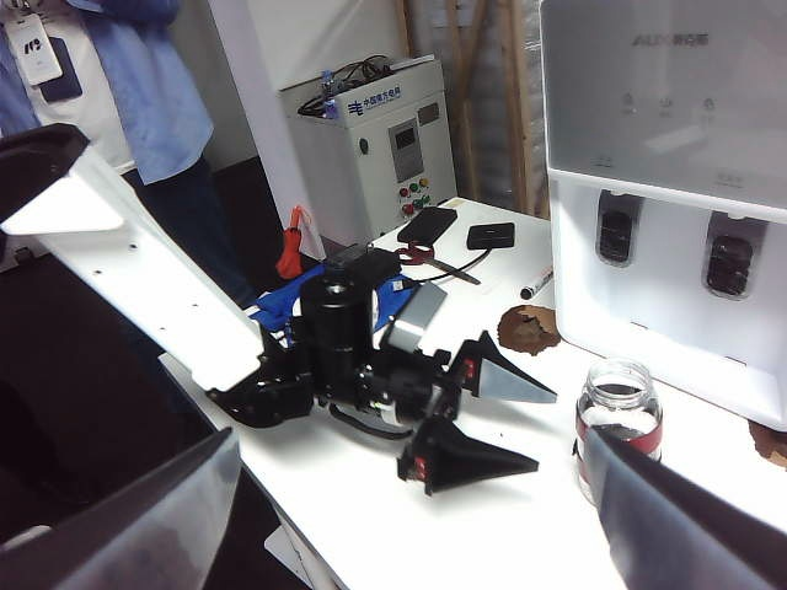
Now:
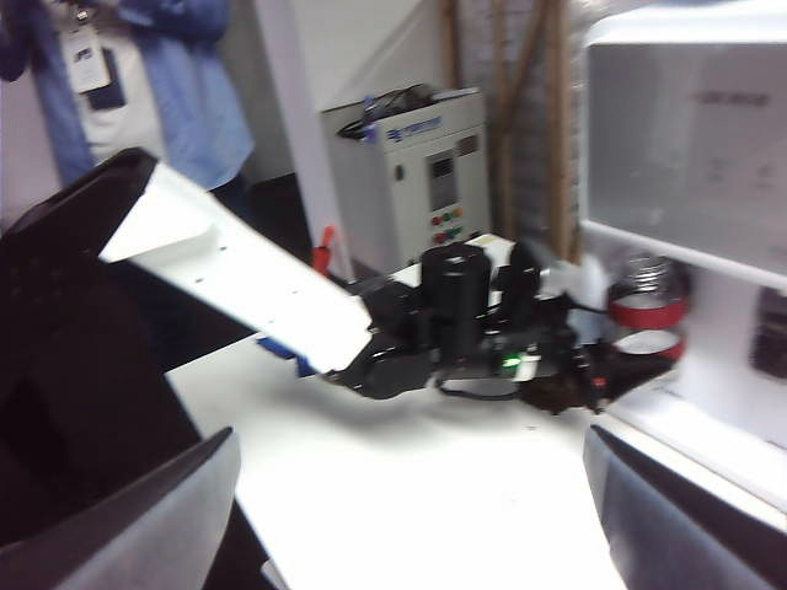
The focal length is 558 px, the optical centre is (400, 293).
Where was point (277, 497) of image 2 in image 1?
[280, 457]
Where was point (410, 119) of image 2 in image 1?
[369, 92]
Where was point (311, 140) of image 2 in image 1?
[271, 120]
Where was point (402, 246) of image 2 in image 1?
[373, 220]
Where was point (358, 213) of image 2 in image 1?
[325, 190]
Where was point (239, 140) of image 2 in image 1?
[198, 124]
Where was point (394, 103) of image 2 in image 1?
[352, 77]
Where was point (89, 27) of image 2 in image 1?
[35, 17]
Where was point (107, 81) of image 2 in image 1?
[60, 72]
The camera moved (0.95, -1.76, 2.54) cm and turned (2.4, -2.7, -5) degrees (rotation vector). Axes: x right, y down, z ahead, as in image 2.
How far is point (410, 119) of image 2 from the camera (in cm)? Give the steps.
Same point in image 1: (369, 92)
Lens distortion: small
Corrected for the turn = (369, 92) rotated by (-2.4, 2.7, 5) degrees = (412, 117)
Shift in x = 412 - 410 = 2 px, too small to triangulate
Estimated depth: about 193.1 cm
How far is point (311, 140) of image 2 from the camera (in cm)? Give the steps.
Same point in image 1: (271, 120)
Lens distortion: small
Corrected for the turn = (271, 120) rotated by (-2.4, 2.7, 5) degrees = (314, 138)
Shift in x = 314 - 311 = 3 px, too small to triangulate
Estimated depth: about 222.2 cm
